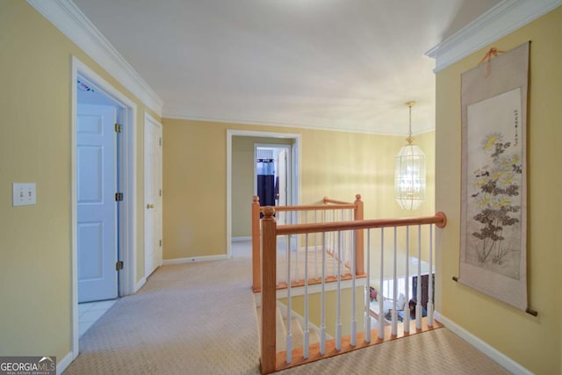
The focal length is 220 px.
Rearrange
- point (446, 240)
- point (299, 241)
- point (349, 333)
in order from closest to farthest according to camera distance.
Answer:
point (446, 240), point (349, 333), point (299, 241)

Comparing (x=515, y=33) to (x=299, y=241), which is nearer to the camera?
(x=515, y=33)

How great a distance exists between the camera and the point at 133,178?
2.22 m

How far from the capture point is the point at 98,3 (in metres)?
1.33

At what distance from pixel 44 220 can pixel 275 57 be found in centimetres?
194

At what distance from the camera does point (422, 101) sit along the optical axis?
2.88 m

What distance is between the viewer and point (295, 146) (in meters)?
3.70

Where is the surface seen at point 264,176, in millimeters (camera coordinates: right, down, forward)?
(-411, -289, 5504)

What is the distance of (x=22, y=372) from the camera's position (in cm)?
109

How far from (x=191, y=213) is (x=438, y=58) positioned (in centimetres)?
327

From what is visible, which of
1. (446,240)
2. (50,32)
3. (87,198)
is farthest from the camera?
(87,198)

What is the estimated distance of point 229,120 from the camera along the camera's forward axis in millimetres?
3299

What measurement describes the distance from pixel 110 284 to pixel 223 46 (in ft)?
8.01

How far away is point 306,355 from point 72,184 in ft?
6.16

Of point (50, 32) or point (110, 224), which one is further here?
point (110, 224)

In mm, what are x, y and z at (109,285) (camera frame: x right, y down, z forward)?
(-1689, 968, 2139)

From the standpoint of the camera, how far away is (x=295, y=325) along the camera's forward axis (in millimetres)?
2115

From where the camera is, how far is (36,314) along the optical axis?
1.16m

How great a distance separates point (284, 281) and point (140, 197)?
185 centimetres

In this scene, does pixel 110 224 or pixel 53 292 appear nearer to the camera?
pixel 53 292

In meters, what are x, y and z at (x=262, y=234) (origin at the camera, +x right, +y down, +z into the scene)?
(-0.11, 0.28, 1.32)

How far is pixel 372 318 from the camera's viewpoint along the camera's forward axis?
14.4ft

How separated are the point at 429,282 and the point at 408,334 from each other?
1.38ft
